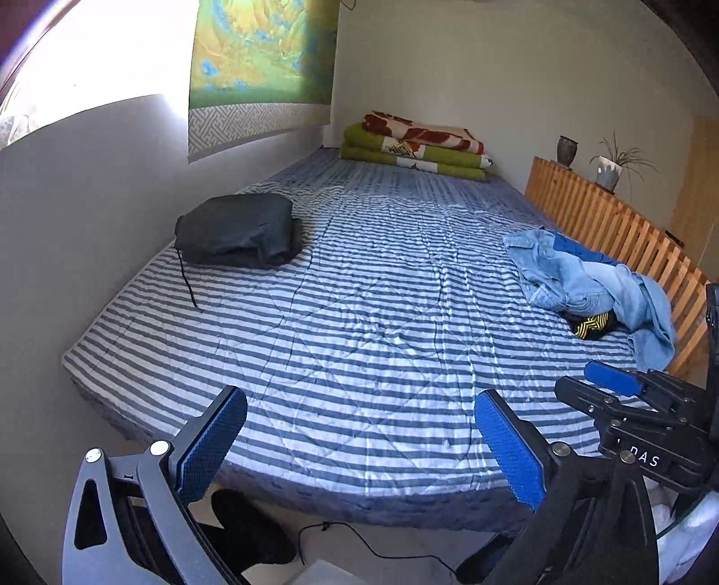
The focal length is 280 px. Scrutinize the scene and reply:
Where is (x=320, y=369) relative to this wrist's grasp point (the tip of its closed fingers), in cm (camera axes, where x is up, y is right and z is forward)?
(-5.2, -5.5, 24.7)

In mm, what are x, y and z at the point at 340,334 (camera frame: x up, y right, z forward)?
(-42, -31, 429)

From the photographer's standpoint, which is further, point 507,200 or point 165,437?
point 507,200

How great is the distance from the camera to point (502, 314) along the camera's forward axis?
498mm

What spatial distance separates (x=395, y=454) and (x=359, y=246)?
47.2 centimetres

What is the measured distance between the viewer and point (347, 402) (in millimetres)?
342

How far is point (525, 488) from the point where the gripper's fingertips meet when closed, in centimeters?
8.9

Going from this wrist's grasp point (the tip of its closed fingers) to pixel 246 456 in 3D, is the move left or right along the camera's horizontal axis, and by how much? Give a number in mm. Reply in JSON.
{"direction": "left", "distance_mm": 130}

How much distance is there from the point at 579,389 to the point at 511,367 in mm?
274

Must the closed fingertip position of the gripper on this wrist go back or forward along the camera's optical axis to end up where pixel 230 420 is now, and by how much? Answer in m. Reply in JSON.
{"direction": "back", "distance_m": 0.034}

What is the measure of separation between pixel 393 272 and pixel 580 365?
1.412 ft

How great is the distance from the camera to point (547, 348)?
43.1 centimetres

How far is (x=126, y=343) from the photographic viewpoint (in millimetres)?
362

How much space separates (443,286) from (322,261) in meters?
0.258

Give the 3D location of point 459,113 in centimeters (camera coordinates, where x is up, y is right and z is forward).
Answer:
(130.4, 66.4, 146.6)

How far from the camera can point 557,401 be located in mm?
345

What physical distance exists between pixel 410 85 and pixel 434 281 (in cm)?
166.9

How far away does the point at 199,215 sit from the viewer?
1.782 ft

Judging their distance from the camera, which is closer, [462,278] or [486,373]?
[486,373]

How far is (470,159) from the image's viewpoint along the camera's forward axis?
130.7 centimetres

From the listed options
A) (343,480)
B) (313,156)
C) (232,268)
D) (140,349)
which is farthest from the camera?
(313,156)

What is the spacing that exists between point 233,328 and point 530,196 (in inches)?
63.45

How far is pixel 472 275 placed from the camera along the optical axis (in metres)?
0.586

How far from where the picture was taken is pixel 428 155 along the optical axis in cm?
133.5

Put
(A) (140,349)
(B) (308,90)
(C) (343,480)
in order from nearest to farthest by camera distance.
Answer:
(C) (343,480)
(A) (140,349)
(B) (308,90)

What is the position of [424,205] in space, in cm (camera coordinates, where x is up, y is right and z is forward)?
(35.3, 22.2, 91.1)
